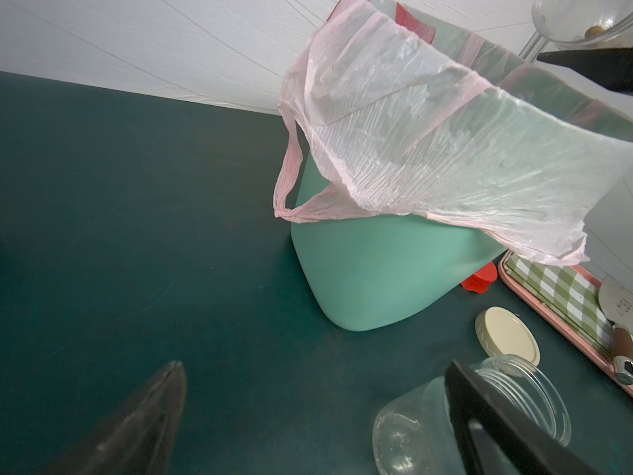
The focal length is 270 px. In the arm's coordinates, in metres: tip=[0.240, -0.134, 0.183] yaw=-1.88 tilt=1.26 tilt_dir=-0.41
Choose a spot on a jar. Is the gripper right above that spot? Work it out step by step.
Jar: pixel (412, 436)
Spot straight below the gripper: (248, 451)
Offset right in the image ≈ 0.156 m
Offset up in the image ≈ 0.015 m
Image right, in the arm's axes = (cos(yaw), sin(yaw)) = (cos(-1.88), sin(-1.88)) = (-0.304, -0.953)
Image up, in the arm's axes = (-sin(yaw), cos(yaw)) = (0.953, -0.304)
Move = offset right × image right + offset up × image up = 0.156 × (-0.304, -0.953) + 0.015 × (0.953, -0.304) = (-0.033, -0.153) m
Target = tip + move = (0.240, -0.134) + (-0.033, -0.153) = (0.207, -0.287) m
Distance to move = √((-0.033)² + (-0.153)²) = 0.157 m
Lined up (within 0.02 m)? 0.157 ≥ 0.02, so no
